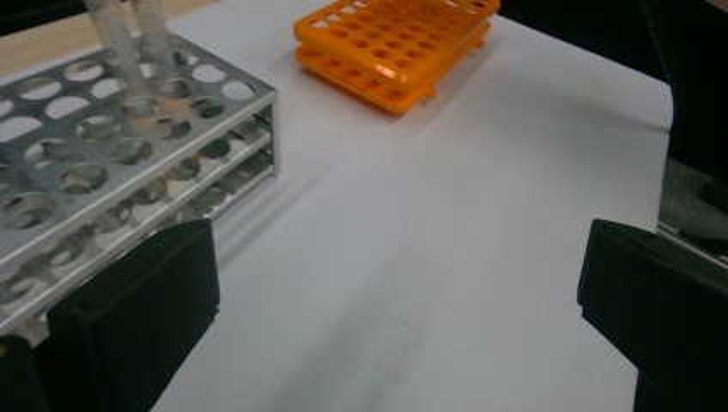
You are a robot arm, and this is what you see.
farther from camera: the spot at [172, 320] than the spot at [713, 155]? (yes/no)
no
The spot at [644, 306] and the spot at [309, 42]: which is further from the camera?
the spot at [309, 42]
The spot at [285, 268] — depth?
23.3 centimeters
